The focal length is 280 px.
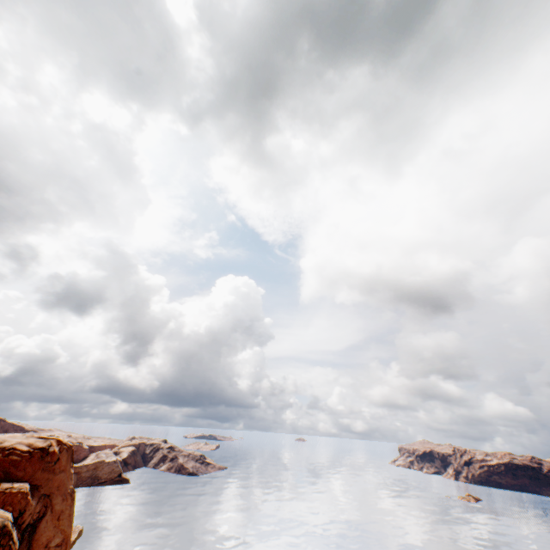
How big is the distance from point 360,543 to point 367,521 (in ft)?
57.5

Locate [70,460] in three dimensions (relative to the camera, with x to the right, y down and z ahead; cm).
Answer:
(-3191, 2883, 4281)

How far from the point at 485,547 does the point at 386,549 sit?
25441 mm

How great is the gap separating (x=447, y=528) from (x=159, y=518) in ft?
251

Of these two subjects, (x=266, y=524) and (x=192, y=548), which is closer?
(x=192, y=548)

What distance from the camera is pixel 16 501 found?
103ft

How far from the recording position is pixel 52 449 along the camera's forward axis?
129 feet

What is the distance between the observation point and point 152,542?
56.0m

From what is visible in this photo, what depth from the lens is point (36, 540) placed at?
3366 cm

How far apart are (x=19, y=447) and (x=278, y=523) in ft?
208

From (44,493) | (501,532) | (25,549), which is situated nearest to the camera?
(25,549)

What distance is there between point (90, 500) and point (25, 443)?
60405 millimetres

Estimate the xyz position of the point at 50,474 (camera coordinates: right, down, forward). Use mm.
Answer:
(-30645, 27246, 37500)

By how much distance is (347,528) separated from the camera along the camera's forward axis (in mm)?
69938

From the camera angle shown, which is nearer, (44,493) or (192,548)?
(44,493)

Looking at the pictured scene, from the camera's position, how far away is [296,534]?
6462 cm

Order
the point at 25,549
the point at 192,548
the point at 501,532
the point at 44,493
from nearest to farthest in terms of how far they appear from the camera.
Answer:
the point at 25,549, the point at 44,493, the point at 192,548, the point at 501,532

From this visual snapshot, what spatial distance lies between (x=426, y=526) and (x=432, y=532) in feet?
15.2

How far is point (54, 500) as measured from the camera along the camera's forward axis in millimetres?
37562

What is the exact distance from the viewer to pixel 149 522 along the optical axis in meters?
65.5

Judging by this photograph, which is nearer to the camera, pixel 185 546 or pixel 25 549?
pixel 25 549

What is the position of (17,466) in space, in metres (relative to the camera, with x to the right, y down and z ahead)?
(-32.26, 23.97, 34.47)

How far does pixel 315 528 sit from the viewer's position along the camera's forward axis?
69.1 m
